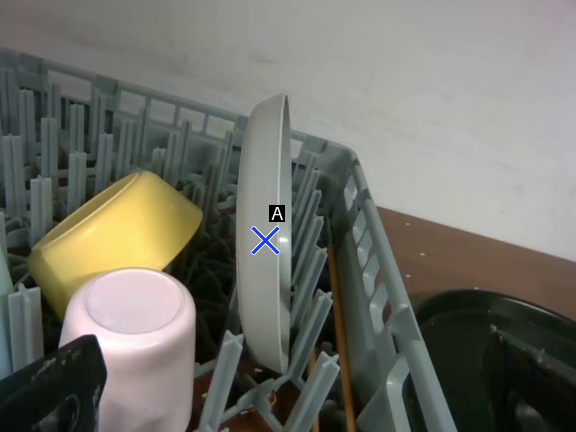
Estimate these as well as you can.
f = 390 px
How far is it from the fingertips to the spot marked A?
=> Roughly 105 millimeters.
